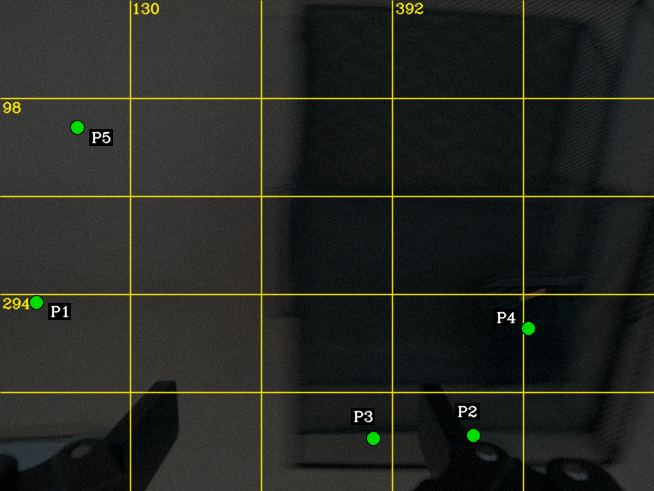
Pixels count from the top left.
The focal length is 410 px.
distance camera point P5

About 0.368 m.

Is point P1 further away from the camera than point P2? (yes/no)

Yes.

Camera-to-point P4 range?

0.423 m from the camera.

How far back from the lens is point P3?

0.307 m, roughly.

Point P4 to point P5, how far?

Around 0.478 m.

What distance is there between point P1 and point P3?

0.357 m or so.

